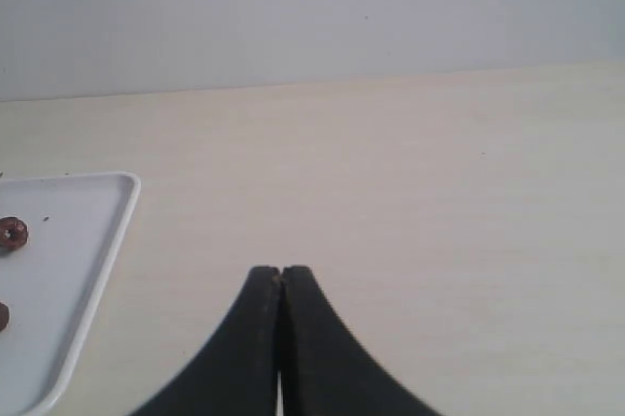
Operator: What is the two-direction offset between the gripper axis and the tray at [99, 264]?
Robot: 5.4 in left and 6.0 in down
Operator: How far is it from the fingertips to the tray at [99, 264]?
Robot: 13.0 in
